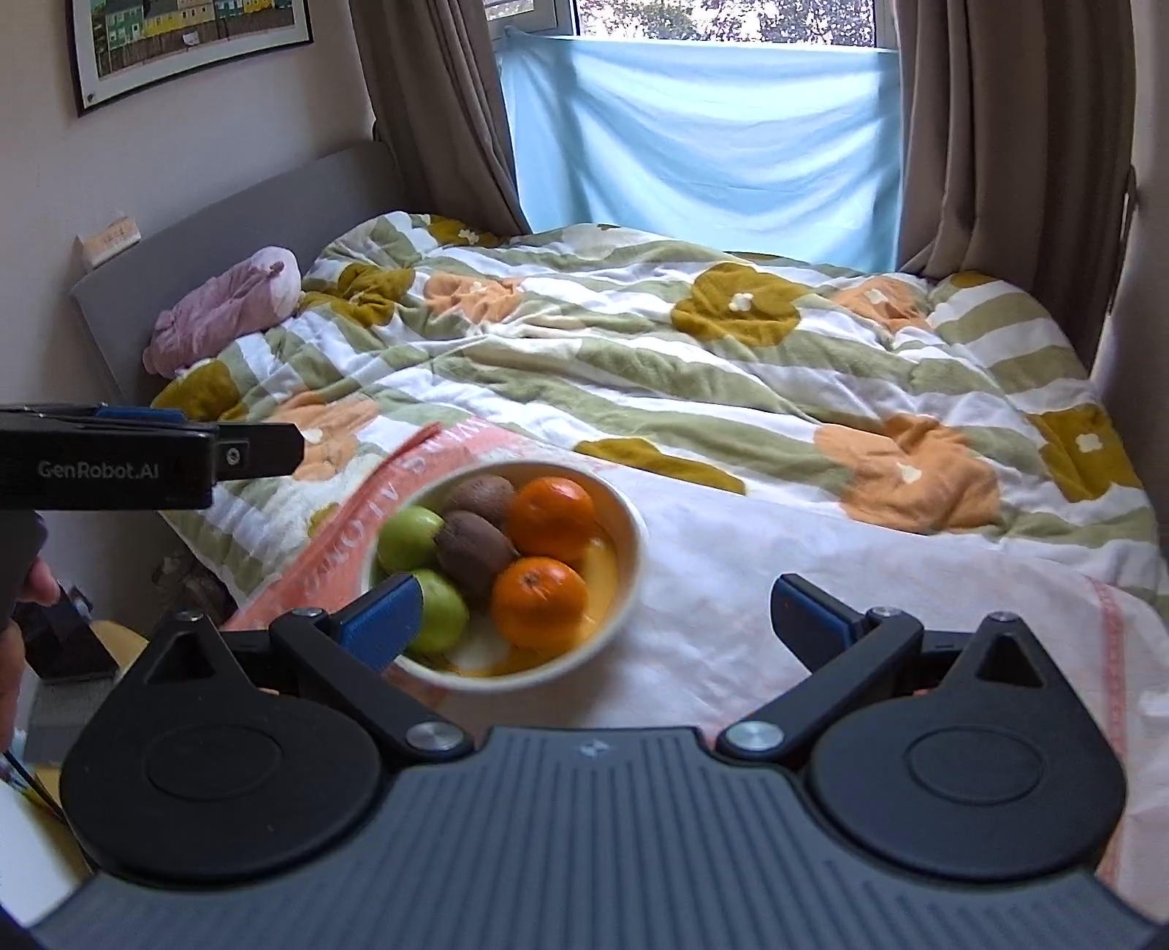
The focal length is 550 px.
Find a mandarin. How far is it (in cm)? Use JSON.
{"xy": [549, 519], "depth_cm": 35.3}
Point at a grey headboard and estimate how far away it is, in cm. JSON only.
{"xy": [310, 206], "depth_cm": 124.2}
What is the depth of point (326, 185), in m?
1.281
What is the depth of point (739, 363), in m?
0.881
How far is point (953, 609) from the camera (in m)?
0.310
